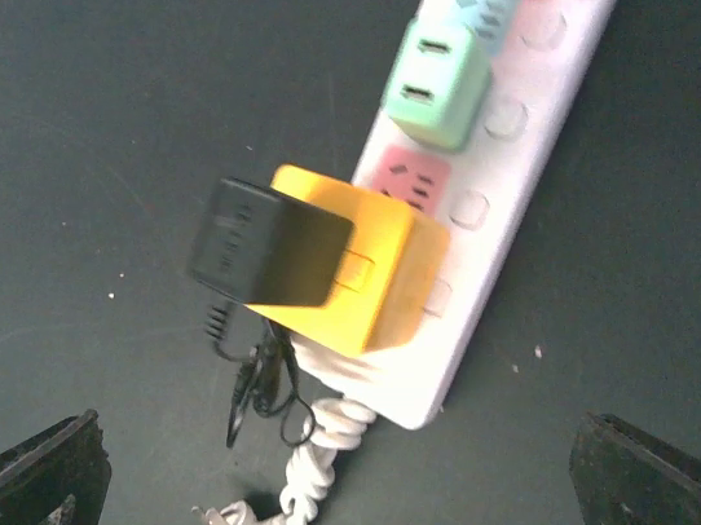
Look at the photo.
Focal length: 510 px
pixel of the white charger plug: no white charger plug visible
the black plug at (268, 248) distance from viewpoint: 15.3 centimetres
